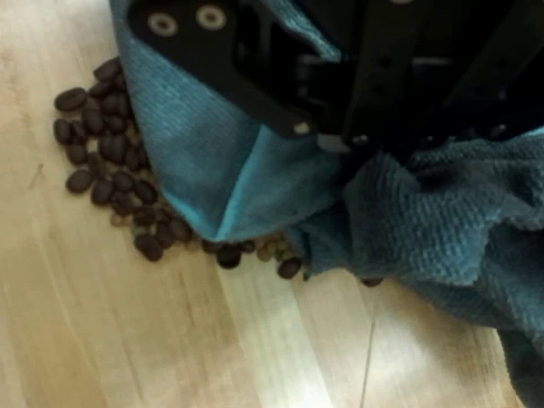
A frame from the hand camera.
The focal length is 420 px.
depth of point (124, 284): 208 millimeters
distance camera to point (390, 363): 212 millimeters
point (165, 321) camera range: 208 millimeters
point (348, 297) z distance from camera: 213 millimeters
